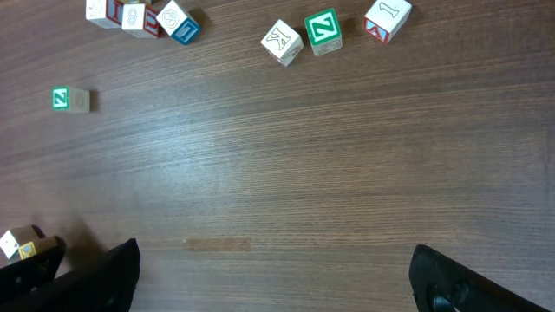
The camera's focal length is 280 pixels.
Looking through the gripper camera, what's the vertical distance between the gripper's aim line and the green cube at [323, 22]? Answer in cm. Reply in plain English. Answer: Target offset 7.5 cm up.
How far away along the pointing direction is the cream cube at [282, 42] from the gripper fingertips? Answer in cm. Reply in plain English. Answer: Approx. 23.0 cm.
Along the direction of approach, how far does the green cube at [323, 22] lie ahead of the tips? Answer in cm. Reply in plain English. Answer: Still 22.7 cm.
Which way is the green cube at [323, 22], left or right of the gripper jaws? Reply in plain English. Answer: Looks like right.
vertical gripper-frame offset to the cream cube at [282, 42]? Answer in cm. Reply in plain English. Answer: Go 5.8 cm up.
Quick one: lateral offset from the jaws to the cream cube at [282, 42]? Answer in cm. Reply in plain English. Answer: For the cream cube at [282, 42]: 0.6 cm to the right.
